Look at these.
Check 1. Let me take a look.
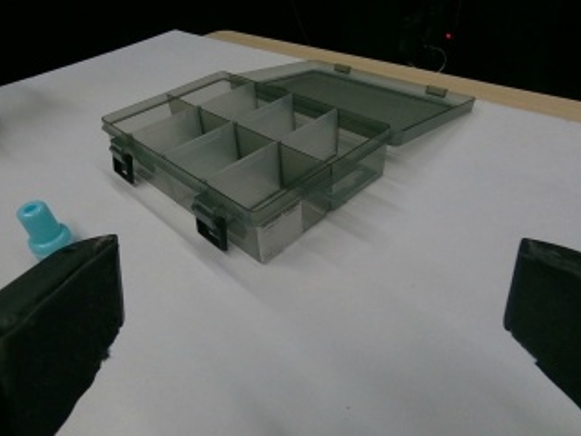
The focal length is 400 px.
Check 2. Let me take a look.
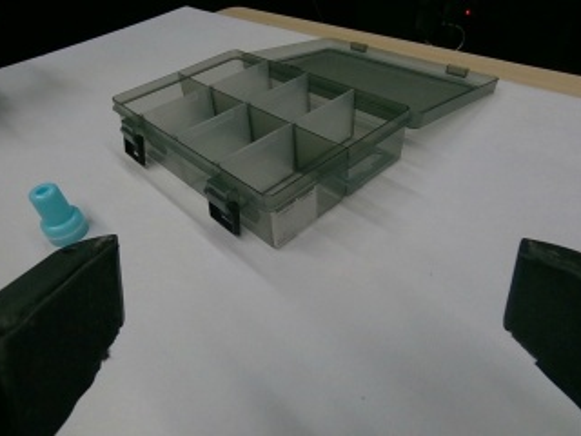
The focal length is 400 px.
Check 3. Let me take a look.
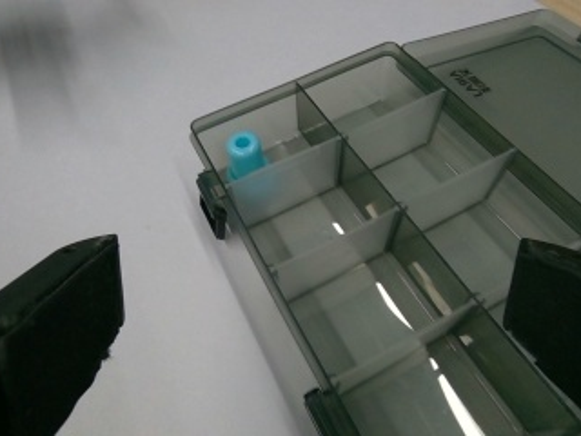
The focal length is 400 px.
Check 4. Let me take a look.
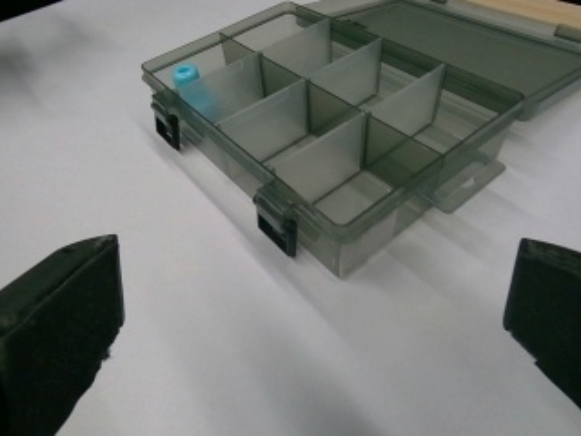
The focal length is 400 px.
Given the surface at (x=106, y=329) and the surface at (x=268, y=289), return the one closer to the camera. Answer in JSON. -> {"value": "surface at (x=106, y=329)"}
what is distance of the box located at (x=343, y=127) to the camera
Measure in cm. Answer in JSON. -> {"value_cm": 20.1}
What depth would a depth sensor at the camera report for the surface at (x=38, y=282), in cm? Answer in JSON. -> {"value_cm": 6.4}
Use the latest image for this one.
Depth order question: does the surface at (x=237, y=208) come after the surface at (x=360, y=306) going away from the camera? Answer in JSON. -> {"value": true}
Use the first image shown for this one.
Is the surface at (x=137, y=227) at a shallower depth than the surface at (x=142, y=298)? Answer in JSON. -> {"value": false}
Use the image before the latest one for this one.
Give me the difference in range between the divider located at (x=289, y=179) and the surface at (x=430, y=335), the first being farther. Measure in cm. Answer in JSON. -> {"value_cm": 4.3}
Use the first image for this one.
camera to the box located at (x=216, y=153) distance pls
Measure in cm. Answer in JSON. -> {"value_cm": 29.9}
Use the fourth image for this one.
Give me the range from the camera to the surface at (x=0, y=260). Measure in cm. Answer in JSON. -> {"value_cm": 21.9}
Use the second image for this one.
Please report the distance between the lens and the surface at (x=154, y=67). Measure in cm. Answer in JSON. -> {"value_cm": 47.2}
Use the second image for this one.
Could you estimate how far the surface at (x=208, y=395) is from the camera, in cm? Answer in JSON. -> {"value_cm": 17.4}
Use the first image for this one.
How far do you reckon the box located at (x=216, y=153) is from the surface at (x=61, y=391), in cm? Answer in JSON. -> {"value_cm": 24.8}
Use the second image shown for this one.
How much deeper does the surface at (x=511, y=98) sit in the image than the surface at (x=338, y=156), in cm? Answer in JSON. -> {"value_cm": 11.0}
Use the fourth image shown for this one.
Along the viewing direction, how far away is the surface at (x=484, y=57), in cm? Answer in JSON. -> {"value_cm": 29.5}
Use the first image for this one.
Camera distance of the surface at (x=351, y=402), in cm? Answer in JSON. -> {"value_cm": 17.3}
